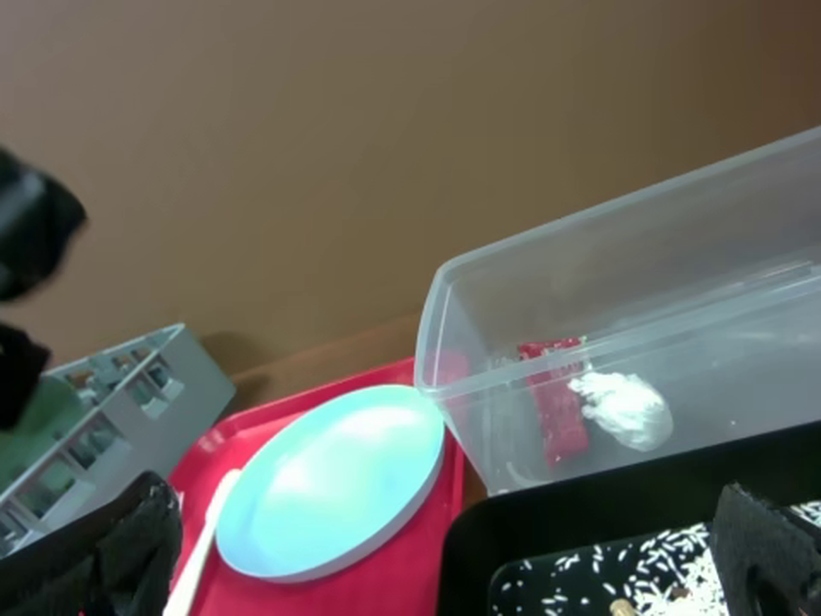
Q: Estimate how far the red tray at (389, 584) sits to the left or right of the gripper tips. No need to be exact. Use a full sentence.
A: To line the gripper up with the red tray at (389, 584), it needs to move 3 centimetres to the left.
Q: how far ahead of the gripper tips is the red tray at (389, 584) along its axis
No need to be exact. Use a full sentence.
A: The approach depth from the fingertips to the red tray at (389, 584) is about 15 centimetres.
Q: To point my fingers straight at the red tray at (389, 584), up or down in my image? Use a full sentence.
A: In the wrist camera frame, the gripper points at the red tray at (389, 584) by going down.
